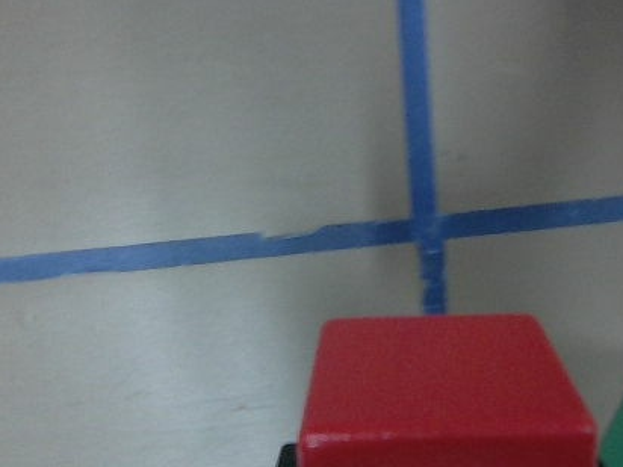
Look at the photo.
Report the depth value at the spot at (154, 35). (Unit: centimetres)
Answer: 26.0
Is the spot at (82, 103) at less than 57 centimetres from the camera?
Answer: yes
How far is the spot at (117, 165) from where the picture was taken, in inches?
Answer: 10.7
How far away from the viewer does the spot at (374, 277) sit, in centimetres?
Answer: 27.1
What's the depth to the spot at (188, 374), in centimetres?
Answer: 28.5
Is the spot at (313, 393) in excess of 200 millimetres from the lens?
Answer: no
